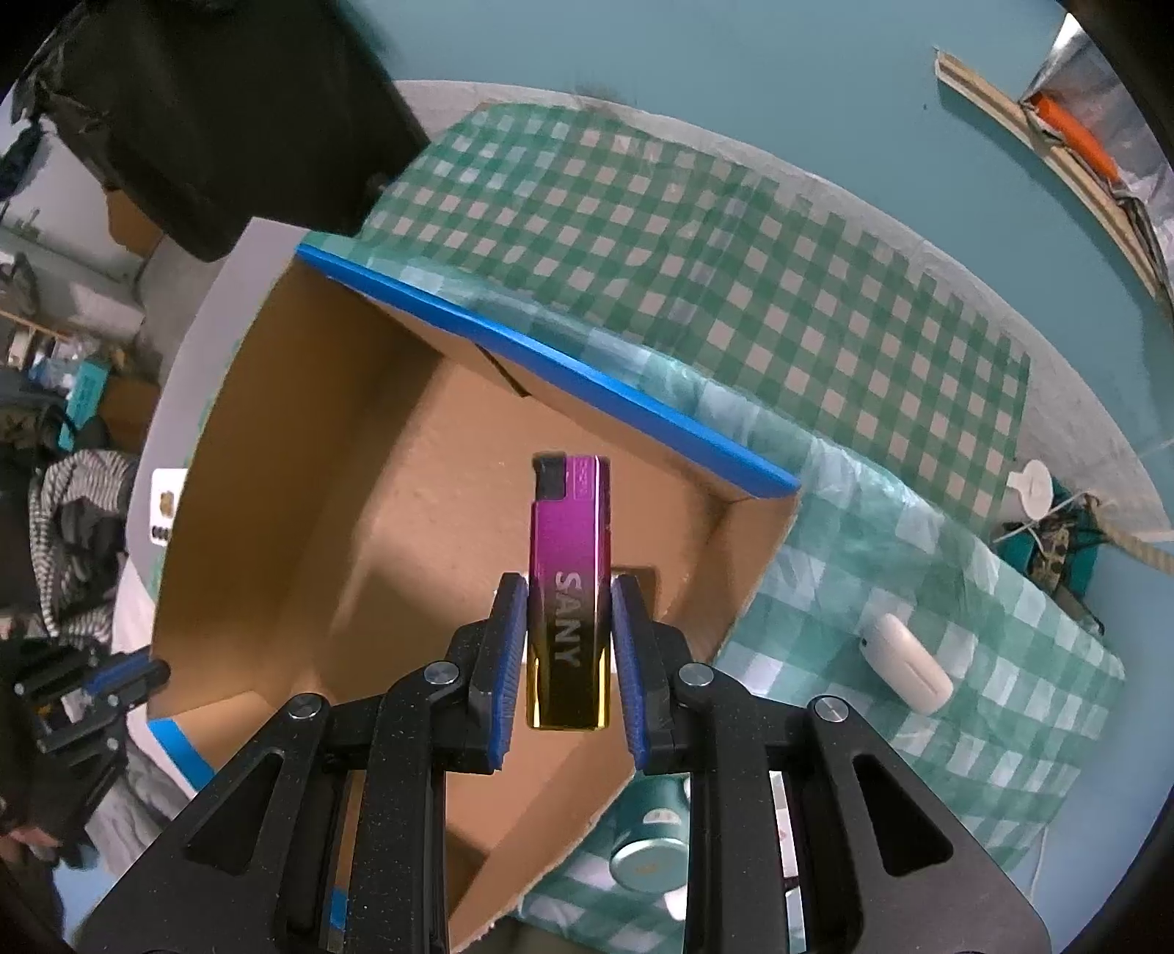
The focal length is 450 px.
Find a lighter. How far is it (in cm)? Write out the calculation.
Location: (571, 588)
Edge pixels: (529, 592), (610, 592)
Span in pixels = 610 − 529 = 81 px
Actual span ≈ 2.0 cm
Distance from the camera = focal length × actual span ÷ span in pixels = 450 × 2.0 ÷ 81 = 11.1 cm
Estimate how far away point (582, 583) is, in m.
0.110
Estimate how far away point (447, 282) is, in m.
0.264
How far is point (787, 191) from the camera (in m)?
0.540
